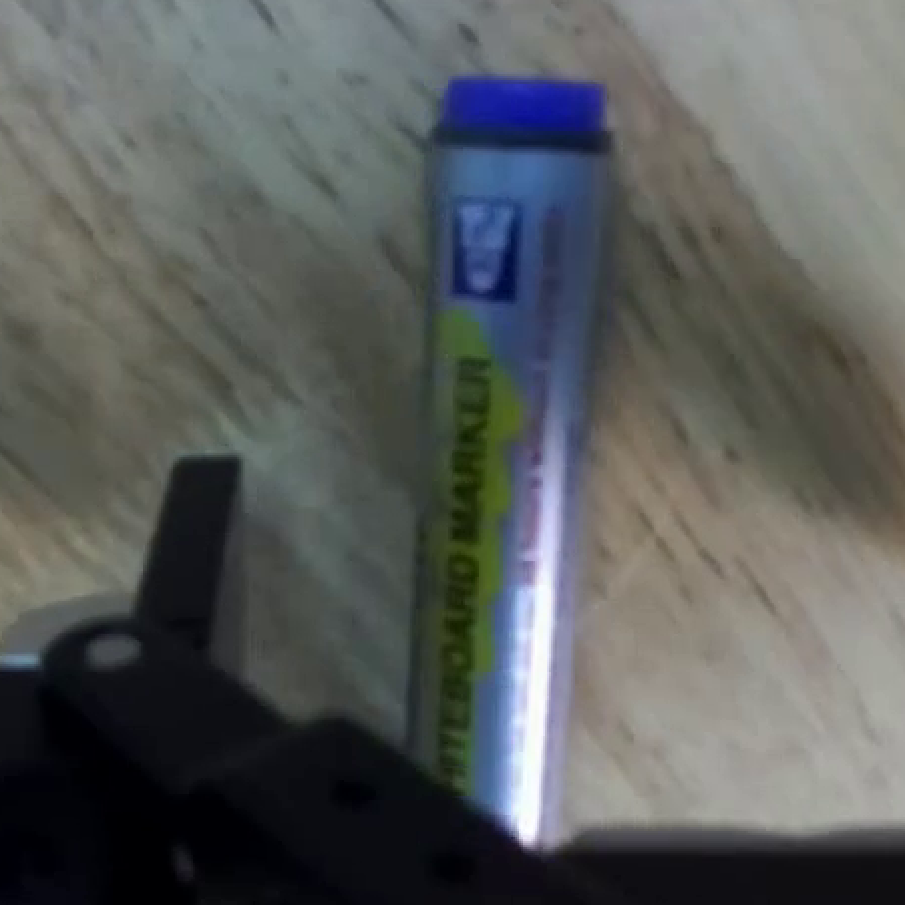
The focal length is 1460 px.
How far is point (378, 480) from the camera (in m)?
0.169
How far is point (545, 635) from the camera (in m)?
0.160
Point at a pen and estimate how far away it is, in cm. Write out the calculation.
Location: (516, 416)
Edges: (425, 456), (584, 462)
Size in the image = sqrt((584 - 425)^2 + (462 - 456)^2) = 159 px
True size: about 1.7 cm
Distance from the camera = focal length * true size / size in the image = 1460 * 1.7 / 159 = 15.6 cm
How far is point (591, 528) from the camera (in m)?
0.169
